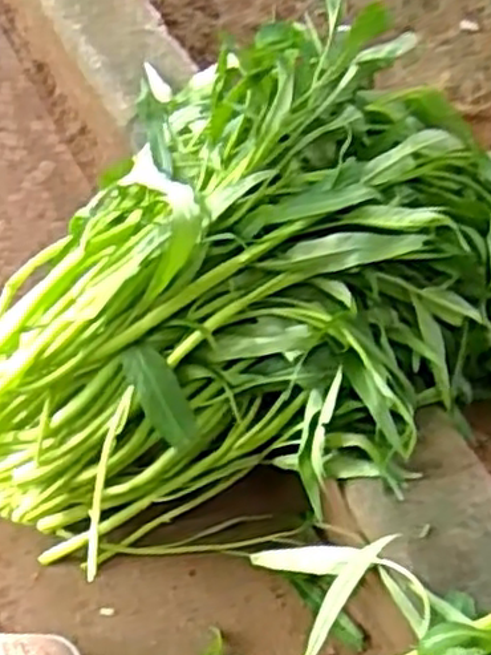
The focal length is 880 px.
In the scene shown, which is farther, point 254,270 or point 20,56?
point 20,56

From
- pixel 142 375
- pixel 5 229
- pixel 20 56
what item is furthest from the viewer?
pixel 20 56

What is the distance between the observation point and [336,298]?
596mm

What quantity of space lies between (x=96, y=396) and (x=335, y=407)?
166 millimetres

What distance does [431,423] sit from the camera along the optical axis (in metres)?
0.61

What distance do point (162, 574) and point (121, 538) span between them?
4.3 centimetres

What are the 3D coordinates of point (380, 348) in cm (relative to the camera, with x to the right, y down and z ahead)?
(9.1, 1.5, 60.4)

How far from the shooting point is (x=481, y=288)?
0.63 metres

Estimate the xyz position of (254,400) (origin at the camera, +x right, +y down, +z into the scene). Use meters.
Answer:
(0.006, 0.052, 0.628)

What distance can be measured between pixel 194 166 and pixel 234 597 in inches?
12.86

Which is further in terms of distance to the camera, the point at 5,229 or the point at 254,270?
the point at 5,229

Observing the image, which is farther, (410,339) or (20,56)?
(20,56)

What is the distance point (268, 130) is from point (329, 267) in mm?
100

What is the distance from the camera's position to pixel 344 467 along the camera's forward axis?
60.0 centimetres

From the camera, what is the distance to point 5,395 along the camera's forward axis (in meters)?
0.61

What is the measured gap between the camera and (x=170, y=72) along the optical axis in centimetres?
84.0

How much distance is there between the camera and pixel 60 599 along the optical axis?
668mm

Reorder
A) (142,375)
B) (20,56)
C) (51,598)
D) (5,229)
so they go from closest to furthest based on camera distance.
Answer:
(142,375) < (51,598) < (5,229) < (20,56)

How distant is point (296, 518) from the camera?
0.69 meters

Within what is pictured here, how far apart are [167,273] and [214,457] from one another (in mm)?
145

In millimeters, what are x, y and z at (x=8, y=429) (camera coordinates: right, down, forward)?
(-178, 77, 653)

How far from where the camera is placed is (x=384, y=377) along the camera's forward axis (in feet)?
1.93

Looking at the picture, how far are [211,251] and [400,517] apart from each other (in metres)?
0.21
